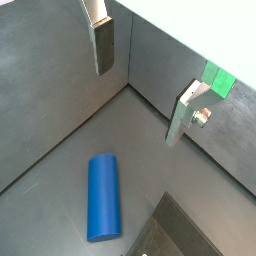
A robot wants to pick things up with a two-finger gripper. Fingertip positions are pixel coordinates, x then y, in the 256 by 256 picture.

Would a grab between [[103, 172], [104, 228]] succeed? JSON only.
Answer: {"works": false, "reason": "too_narrow"}

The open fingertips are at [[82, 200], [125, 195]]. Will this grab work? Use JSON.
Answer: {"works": true}

